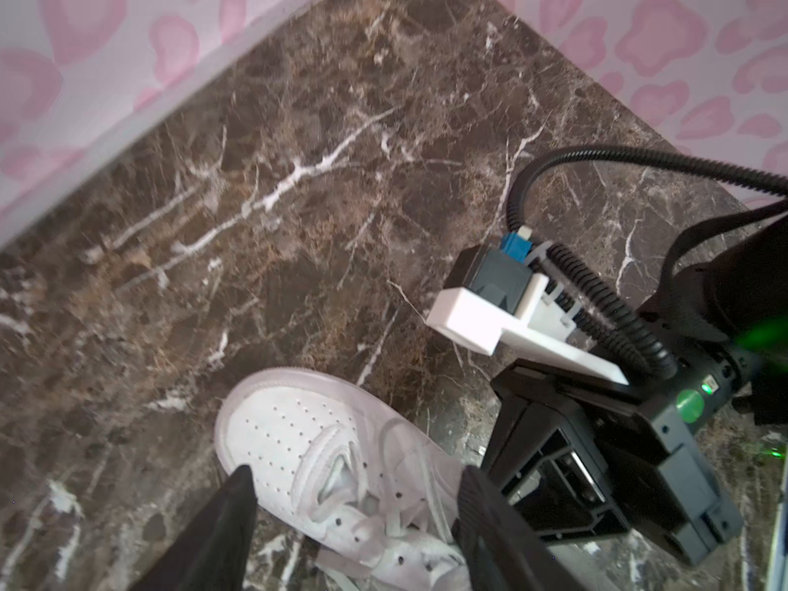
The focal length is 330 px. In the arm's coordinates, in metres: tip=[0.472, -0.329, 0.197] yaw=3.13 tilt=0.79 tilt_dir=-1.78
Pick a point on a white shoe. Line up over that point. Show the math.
White shoe: at (355, 478)
Spot straight below the gripper: (315, 444)
Error right in the image ≈ 0.024 m
Error up in the image ≈ -0.019 m
Image right, in the arm's axes = (cos(yaw), sin(yaw)) = (cos(3.13), sin(3.13)) = (-1.000, 0.012)
Image up, in the arm's axes = (-sin(yaw), cos(yaw)) = (-0.012, -1.000)
Move = error right × image right + error up × image up = 0.024 × (-1.000, 0.012) + (-0.019) × (-0.012, -1.000) = (-0.024, 0.019) m
New position = tip + move = (0.472, -0.329) + (-0.024, 0.019) = (0.448, -0.310) m
Length of the move = √((-0.024)² + 0.019²) = 0.031 m
Already lined up (within 0.02 m)? 0.031 ≥ 0.02, so no
